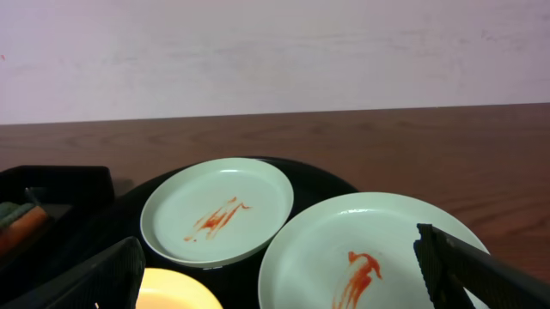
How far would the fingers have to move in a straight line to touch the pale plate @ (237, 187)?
Approximately 30.2 cm
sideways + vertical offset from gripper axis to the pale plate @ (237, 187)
5.1 cm to the left and 13.6 cm down
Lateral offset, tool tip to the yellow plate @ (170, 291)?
9.5 cm to the left
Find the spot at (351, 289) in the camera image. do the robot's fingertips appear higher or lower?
Higher
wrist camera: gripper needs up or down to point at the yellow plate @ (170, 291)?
Down
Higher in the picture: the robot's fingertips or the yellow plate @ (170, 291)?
The robot's fingertips
